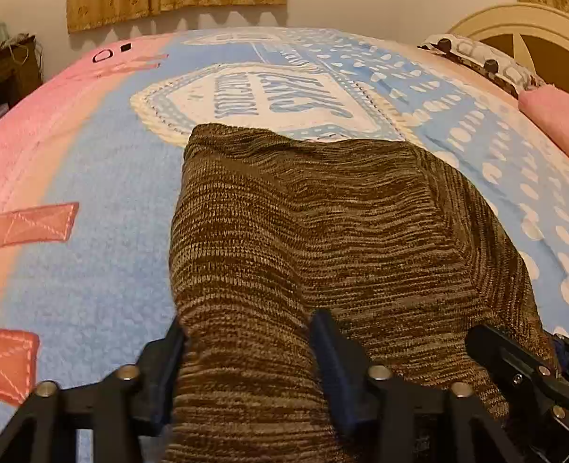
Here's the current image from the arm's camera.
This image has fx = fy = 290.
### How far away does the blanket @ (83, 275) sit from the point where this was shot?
about 0.142 m

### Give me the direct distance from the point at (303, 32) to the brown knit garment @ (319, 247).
about 1.072 m

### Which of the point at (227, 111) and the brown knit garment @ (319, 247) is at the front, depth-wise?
the brown knit garment @ (319, 247)

